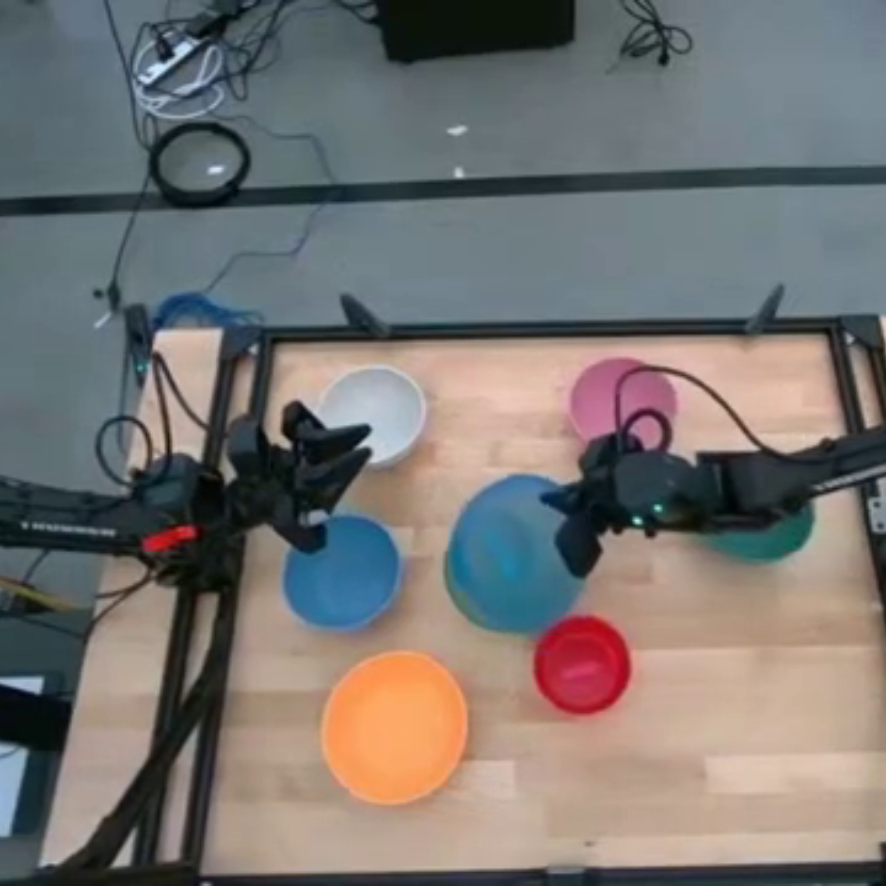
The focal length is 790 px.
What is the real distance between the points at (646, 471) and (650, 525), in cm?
10.0
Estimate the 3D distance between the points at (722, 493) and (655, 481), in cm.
8.7
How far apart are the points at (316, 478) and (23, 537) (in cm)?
33.8
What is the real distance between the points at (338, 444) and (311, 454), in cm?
3.5
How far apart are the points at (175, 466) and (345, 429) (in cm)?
16.9
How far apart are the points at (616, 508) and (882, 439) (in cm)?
27.9
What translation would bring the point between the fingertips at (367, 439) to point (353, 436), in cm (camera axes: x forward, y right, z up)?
1.8, -2.0, 0.3
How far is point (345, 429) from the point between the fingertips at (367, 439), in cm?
3.2
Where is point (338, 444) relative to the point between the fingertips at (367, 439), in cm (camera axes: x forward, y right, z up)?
2.5, -3.8, -0.5
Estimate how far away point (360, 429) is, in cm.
83.7
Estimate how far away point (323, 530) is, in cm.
80.6
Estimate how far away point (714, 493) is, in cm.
77.9
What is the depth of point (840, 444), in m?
0.73
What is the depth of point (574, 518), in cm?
83.7
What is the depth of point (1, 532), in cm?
83.2
